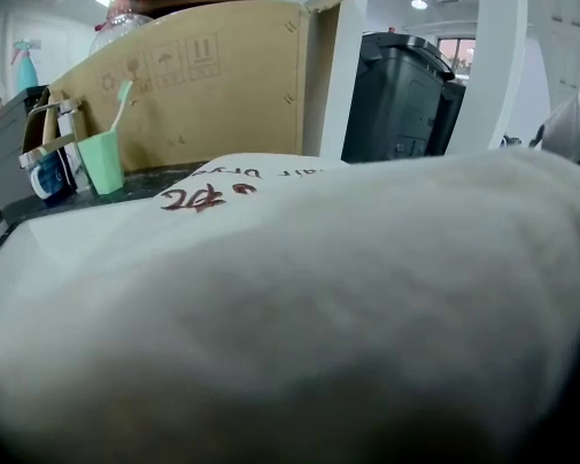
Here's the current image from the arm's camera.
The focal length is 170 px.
Of the spot at [311, 107] and the spot at [280, 145], which one is farther from the camera? -> The spot at [311, 107].
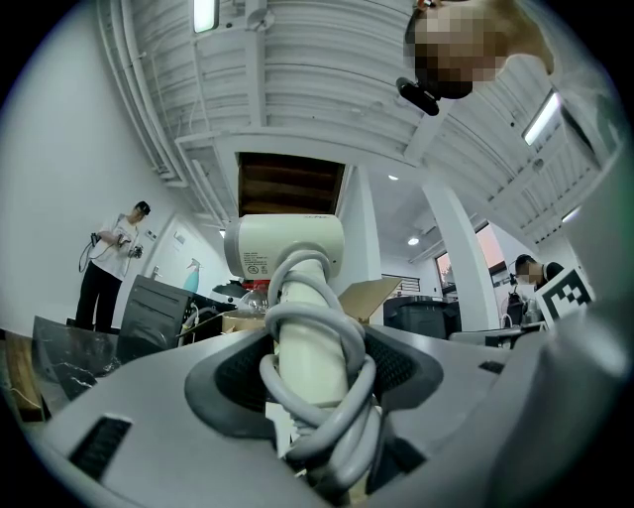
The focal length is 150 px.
Of the spot at [231, 190] and the spot at [403, 207], which one is farther from the camera? -> The spot at [403, 207].
